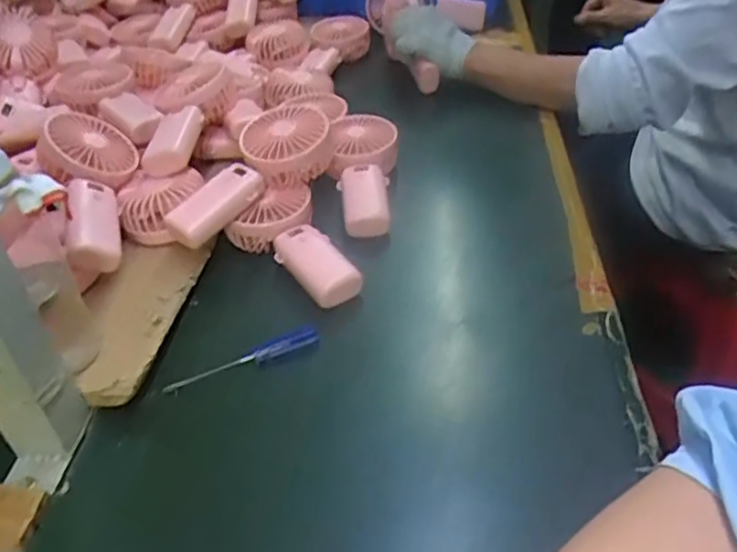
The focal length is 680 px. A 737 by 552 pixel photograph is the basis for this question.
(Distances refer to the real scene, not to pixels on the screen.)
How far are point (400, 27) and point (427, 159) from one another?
0.599ft

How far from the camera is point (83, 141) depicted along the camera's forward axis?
62.7cm

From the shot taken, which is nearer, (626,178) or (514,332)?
(514,332)

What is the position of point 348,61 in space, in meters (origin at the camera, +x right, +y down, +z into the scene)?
(-0.029, -0.321, 1.012)

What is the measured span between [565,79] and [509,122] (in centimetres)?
9.1

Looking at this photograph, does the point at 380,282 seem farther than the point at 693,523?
Yes

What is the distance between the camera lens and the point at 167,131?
2.155 feet

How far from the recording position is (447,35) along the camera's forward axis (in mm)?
812

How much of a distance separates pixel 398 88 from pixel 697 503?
2.482 feet

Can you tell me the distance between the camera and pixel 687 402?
0.363 metres

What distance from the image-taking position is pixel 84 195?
1.946 ft

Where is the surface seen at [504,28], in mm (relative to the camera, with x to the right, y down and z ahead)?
(216, -393, 1073)

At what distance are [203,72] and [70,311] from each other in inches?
12.27

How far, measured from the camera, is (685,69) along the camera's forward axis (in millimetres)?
732

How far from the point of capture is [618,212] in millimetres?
943

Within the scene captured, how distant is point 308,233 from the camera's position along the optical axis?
23.97 inches

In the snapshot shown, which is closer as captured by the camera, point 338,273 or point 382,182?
point 338,273

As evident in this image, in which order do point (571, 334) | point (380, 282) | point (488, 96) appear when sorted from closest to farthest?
1. point (571, 334)
2. point (380, 282)
3. point (488, 96)

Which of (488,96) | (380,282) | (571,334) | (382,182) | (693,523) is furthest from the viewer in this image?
(488,96)

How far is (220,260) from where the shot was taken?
63.8cm

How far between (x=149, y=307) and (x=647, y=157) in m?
0.650

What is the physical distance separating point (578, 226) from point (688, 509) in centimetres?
32.8

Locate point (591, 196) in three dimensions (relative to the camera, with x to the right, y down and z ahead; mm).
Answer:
(303, -108, 920)
